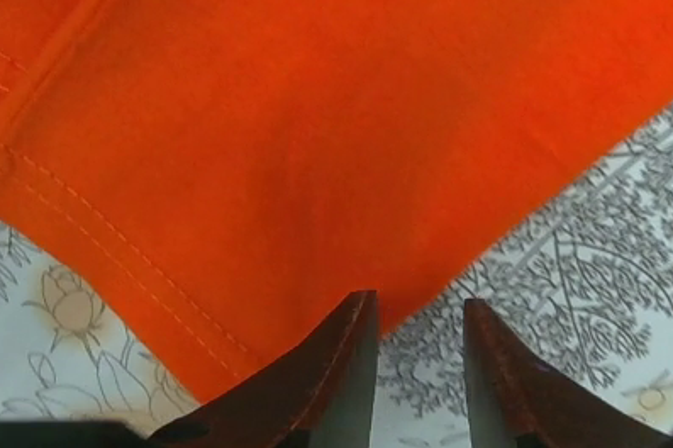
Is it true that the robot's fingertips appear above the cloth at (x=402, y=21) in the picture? no
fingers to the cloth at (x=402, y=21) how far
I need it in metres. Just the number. 0.062
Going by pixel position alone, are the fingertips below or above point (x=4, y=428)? above
